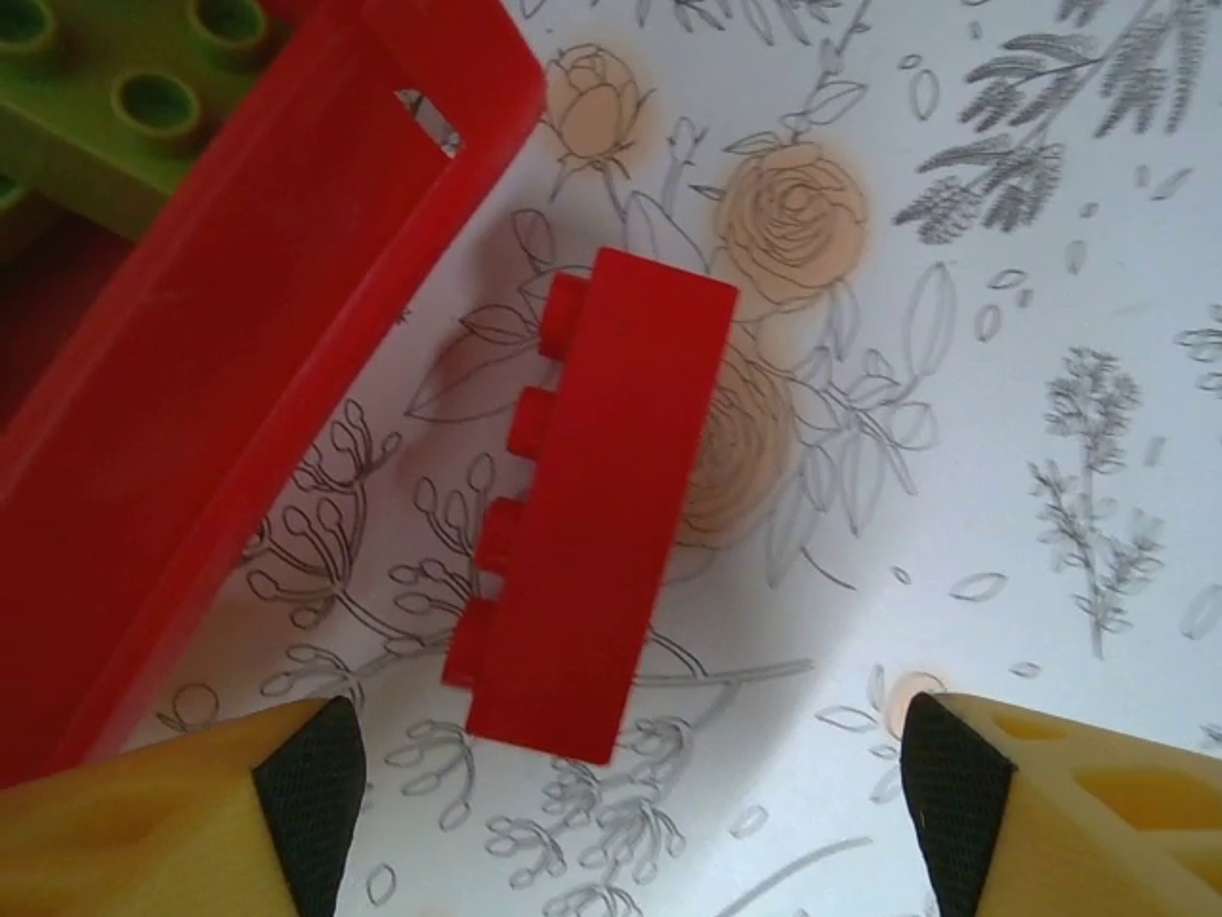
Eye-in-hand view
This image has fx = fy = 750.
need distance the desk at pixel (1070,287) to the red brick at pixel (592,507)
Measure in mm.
Around 102 mm, point to point.
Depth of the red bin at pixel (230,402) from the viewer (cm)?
8.3 cm, roughly.
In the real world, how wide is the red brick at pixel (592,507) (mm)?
I'd say 20 mm.
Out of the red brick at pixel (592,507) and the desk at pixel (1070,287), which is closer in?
The red brick is closest.
